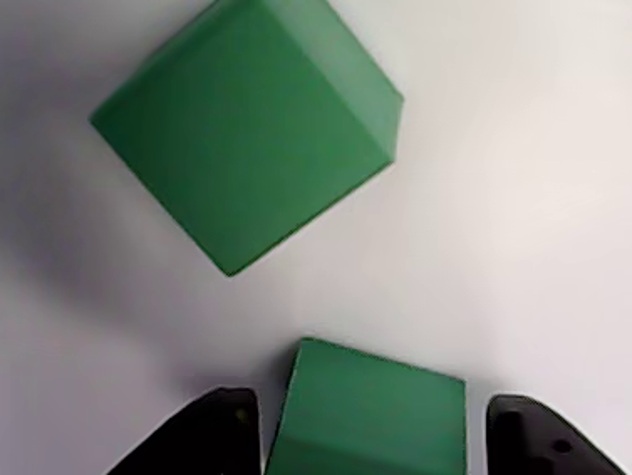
> Report the depth value at the surface at (x=450, y=101). Give it in inches. Leave out the unit.
3.8
> Report the depth value at the surface at (x=0, y=351). Give it in inches. Leave out the unit.
4.4
> Report the depth value at the surface at (x=497, y=393). Give it in inches. Leave out the unit.
4.3
> Report the depth value at the surface at (x=108, y=319). Give it in inches. Leave out the unit.
4.3
> Report the depth value at the surface at (x=352, y=34). Give it in inches. Leave out the unit.
3.7
> Report the depth value at the surface at (x=305, y=177). Give it in inches. Leave out the unit.
3.1
